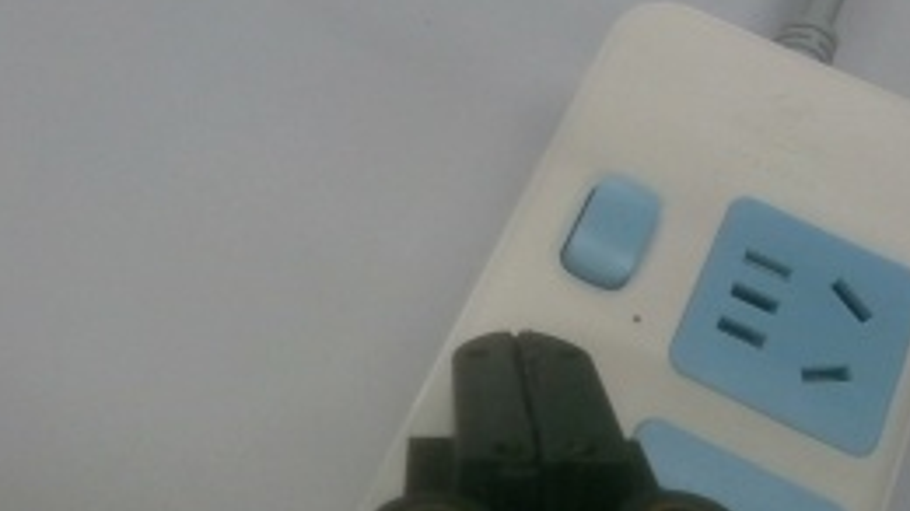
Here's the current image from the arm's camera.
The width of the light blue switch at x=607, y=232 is 13 millimetres.
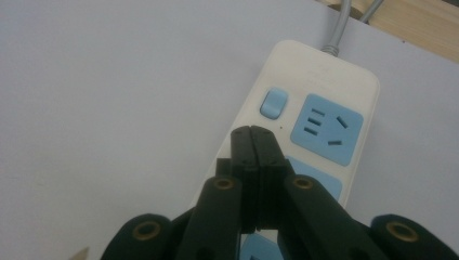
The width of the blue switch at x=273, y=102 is 13 millimetres.
